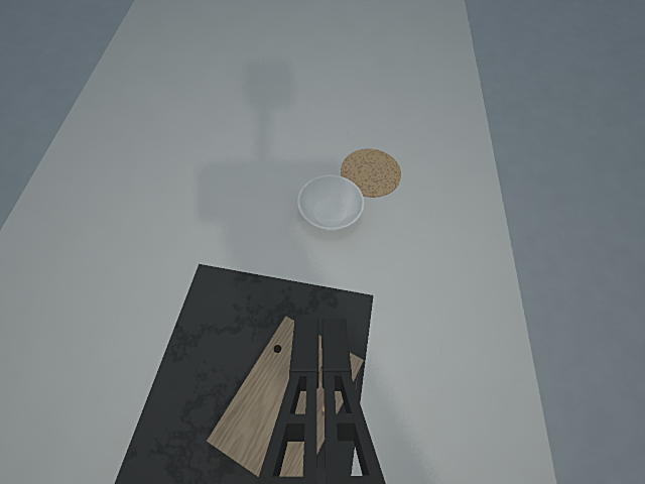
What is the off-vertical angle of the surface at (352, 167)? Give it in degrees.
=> 90 deg
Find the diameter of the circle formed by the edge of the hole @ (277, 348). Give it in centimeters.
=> 1.0 centimeters
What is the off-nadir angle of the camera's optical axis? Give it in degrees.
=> 29 deg
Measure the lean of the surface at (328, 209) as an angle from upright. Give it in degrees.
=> 90 deg
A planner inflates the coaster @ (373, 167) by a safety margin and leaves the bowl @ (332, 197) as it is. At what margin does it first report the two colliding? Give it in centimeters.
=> 1.9 centimeters
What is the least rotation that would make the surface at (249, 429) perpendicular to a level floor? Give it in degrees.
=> 90 deg
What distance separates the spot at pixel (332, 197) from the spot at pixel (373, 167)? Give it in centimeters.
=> 9.5 centimeters
